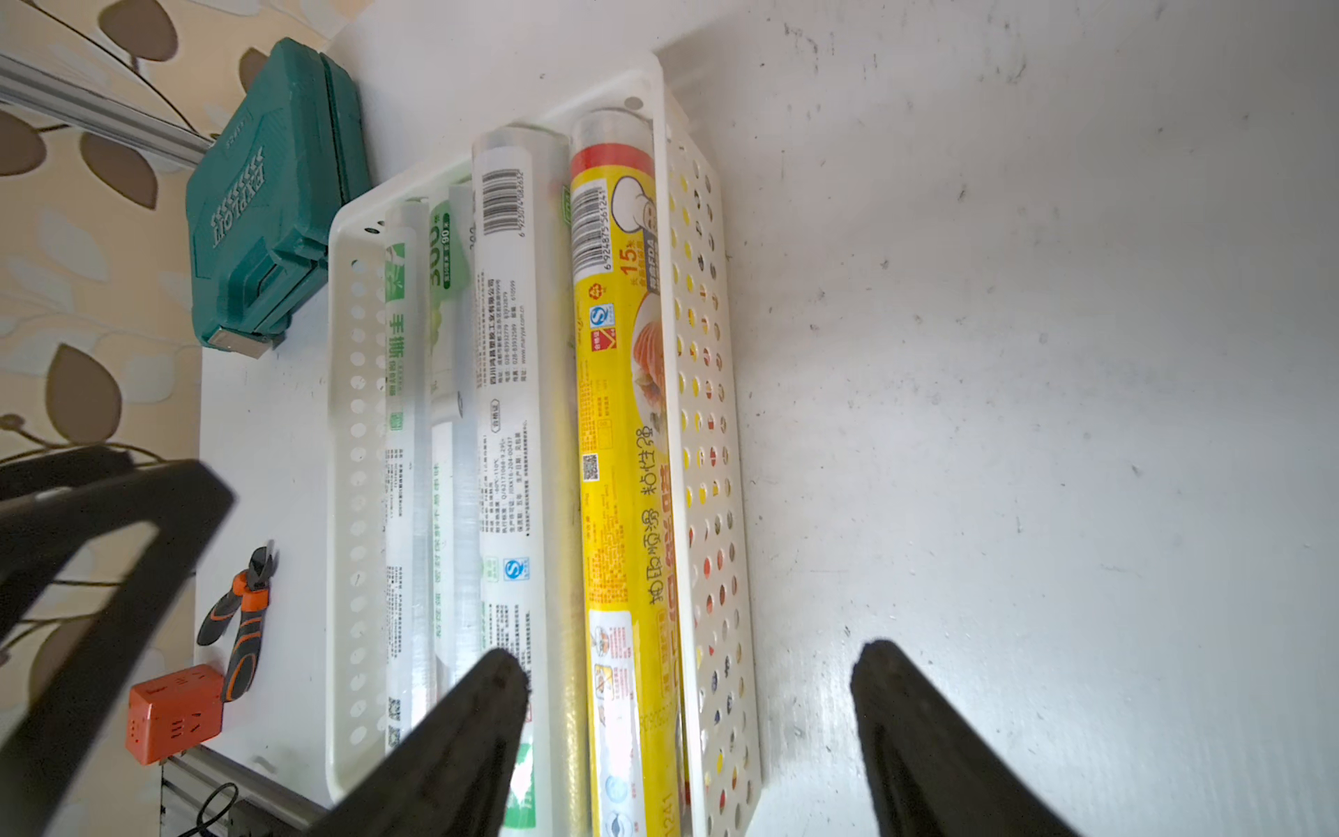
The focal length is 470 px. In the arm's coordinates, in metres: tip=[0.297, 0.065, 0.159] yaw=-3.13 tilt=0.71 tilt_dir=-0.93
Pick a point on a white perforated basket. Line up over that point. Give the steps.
White perforated basket: pixel (713, 620)
Going straight down, the gripper lands at: (817, 549)
Gap right in the image ≈ -0.033 m
Gap up in the image ≈ -0.022 m
Image right, in the arm's axes = (cos(yaw), sin(yaw)) = (cos(-3.13), sin(-3.13)) = (-1.000, -0.012)
Image up, in the arm's axes = (-sin(yaw), cos(yaw)) = (0.012, -1.000)
Move = gap right × image right + gap up × image up = -0.033 × (-1.000, -0.012) + (-0.022) × (0.012, -1.000) = (0.033, 0.022) m
New position = tip + move = (0.297, 0.065) + (0.033, 0.022) = (0.330, 0.087) m
Length of the move = √(0.033² + 0.022²) = 0.040 m
Already lined up (within 0.02 m)? 0.040 ≥ 0.02, so no
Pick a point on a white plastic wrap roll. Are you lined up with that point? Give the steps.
White plastic wrap roll: pixel (532, 594)
Going straight down, the gripper lands at: (817, 549)
Gap right in the image ≈ -0.105 m
Gap up in the image ≈ -0.014 m
Image right, in the arm's axes = (cos(yaw), sin(yaw)) = (cos(-3.13), sin(-3.13)) = (-1.000, -0.012)
Image up, in the arm's axes = (-sin(yaw), cos(yaw)) = (0.012, -1.000)
Move = gap right × image right + gap up × image up = -0.105 × (-1.000, -0.012) + (-0.014) × (0.012, -1.000) = (0.105, 0.015) m
New position = tip + move = (0.297, 0.065) + (0.105, 0.015) = (0.402, 0.080) m
Length of the move = √(0.105² + 0.015²) = 0.106 m
Lined up (within 0.02 m)? 0.106 ≥ 0.02, so no
